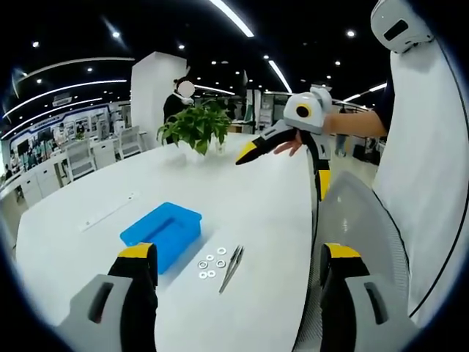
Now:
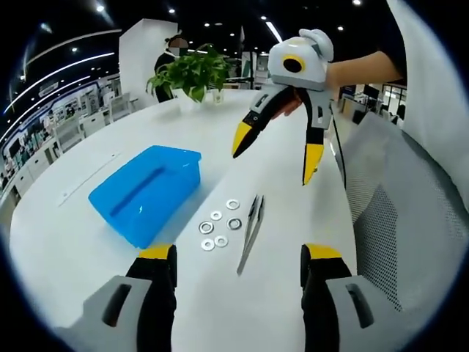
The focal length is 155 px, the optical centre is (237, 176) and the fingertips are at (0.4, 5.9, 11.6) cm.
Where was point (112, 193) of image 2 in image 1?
[137, 234]
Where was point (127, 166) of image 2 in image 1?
[147, 217]
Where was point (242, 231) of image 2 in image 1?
[225, 269]
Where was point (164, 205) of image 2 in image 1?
[176, 249]
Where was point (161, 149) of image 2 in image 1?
[172, 207]
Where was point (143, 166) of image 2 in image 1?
[159, 217]
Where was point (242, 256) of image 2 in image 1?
[223, 283]
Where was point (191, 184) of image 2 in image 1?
[194, 234]
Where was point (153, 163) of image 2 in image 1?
[166, 215]
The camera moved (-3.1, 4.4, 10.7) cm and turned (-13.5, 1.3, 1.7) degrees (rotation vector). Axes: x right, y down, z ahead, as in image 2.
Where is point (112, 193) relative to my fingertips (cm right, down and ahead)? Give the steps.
In image 1: (137, 234)
Lens distortion: too large to triangulate
Depth ≈ 19.0 cm
Right of the camera ≈ -20.4 cm
Down from the camera ≈ 2.9 cm
Offset = (right, down, depth) - fingertips = (-20.4, 2.9, 19.0) - (0.4, 5.9, 11.6) = (-20.8, -3.0, 7.4) cm
Between the fingers? no
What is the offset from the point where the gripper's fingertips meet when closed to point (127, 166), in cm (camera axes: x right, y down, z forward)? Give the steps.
In image 1: (147, 217)
Lens distortion: too large to triangulate
Depth ≈ 21.5 cm
Right of the camera ≈ -18.9 cm
Down from the camera ≈ -1.6 cm
Offset = (right, down, depth) - fingertips = (-18.9, -1.6, 21.5) - (0.4, 5.9, 11.6) = (-19.3, -7.5, 9.9) cm
Between the fingers? no
